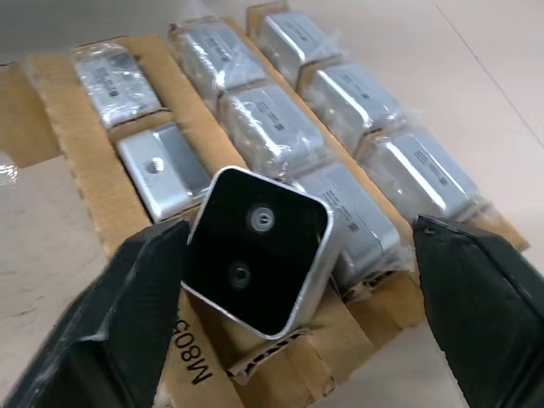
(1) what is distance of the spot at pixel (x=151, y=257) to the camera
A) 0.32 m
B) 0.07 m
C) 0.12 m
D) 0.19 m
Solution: B
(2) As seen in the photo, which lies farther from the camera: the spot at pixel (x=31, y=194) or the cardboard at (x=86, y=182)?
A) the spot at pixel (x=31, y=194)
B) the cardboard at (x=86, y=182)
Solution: A
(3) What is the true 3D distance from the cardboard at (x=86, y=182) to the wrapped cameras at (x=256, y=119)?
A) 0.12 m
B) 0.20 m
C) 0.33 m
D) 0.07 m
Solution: D
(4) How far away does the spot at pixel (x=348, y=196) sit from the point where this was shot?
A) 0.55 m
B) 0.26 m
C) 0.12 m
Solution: C
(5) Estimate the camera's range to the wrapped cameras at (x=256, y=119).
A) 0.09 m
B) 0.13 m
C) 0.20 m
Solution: B
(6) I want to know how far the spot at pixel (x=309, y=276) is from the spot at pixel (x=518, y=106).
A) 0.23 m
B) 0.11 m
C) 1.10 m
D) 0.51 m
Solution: A
